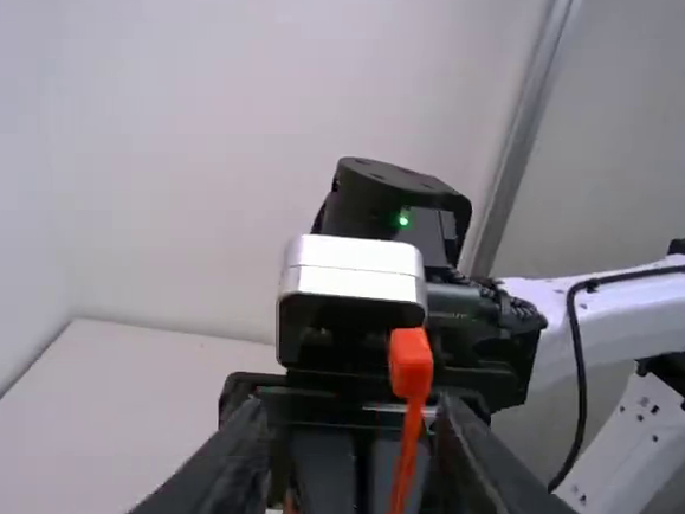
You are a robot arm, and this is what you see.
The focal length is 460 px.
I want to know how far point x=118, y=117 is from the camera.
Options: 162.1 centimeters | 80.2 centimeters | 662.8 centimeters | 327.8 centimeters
80.2 centimeters
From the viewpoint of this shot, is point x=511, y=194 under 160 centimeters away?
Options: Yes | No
Yes
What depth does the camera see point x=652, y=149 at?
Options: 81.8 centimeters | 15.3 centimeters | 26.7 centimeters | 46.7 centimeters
81.8 centimeters
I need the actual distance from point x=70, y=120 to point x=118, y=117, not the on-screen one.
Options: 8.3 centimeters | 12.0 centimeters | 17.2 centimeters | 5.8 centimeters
8.3 centimeters
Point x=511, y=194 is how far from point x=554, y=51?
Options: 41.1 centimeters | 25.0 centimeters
25.0 centimeters
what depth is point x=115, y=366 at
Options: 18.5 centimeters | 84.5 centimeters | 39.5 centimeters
84.5 centimeters
